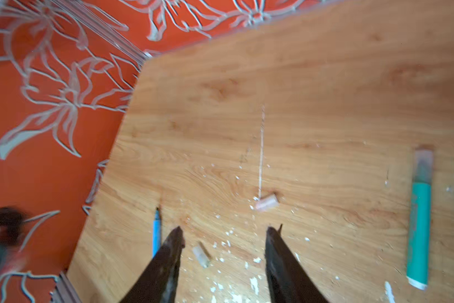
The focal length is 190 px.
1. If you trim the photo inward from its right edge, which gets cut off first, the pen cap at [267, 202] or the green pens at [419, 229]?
the green pens
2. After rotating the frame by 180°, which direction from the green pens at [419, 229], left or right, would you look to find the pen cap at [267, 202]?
right
